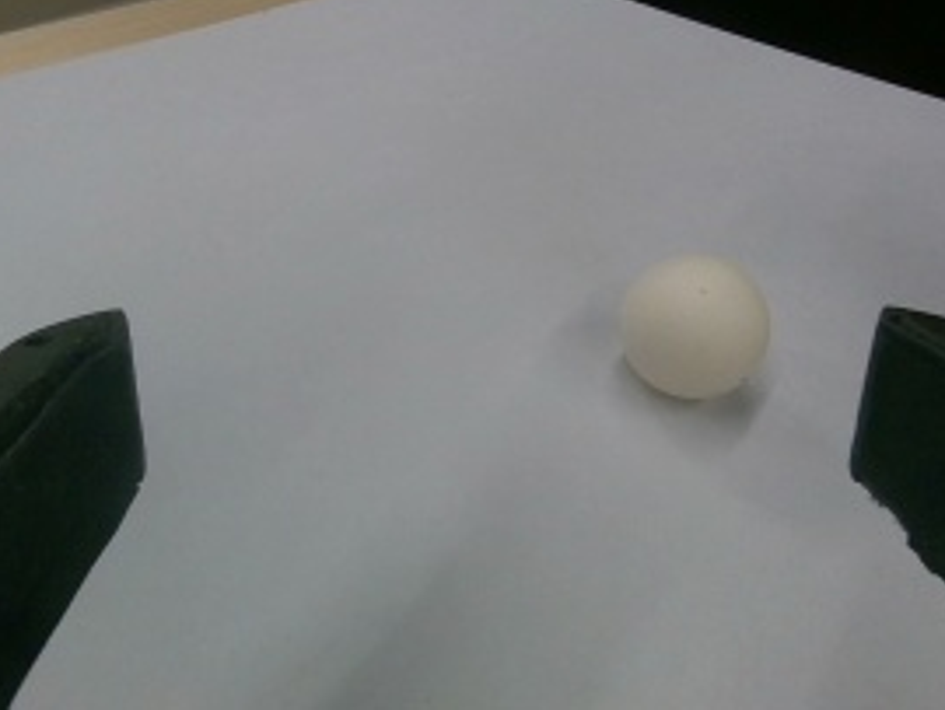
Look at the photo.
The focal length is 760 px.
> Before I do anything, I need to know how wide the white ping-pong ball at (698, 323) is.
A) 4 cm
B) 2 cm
A) 4 cm
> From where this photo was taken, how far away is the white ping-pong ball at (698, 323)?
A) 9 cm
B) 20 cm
B) 20 cm
